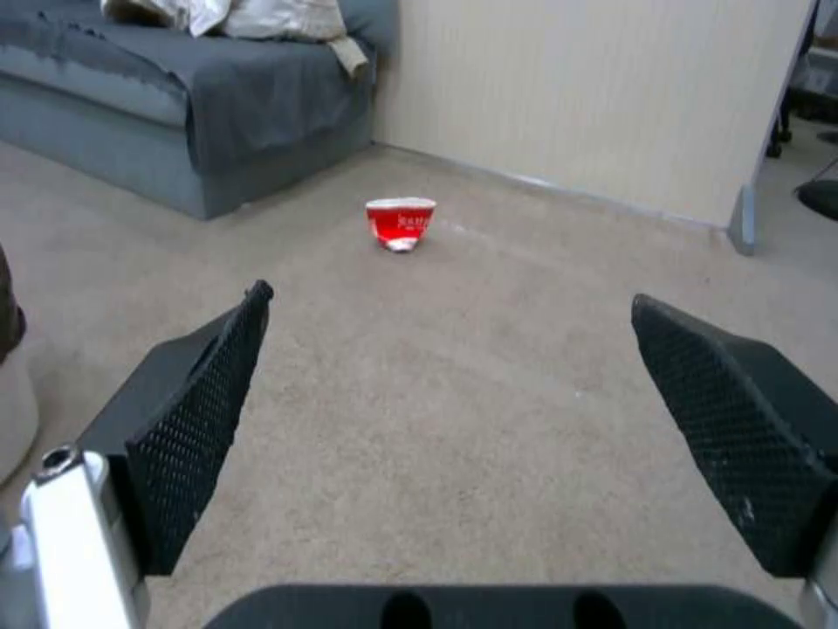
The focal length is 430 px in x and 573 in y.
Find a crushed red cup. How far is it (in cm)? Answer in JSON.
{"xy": [400, 221], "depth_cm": 95.8}
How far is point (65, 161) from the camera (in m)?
1.229
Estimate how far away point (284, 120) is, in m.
1.092
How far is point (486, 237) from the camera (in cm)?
105.6
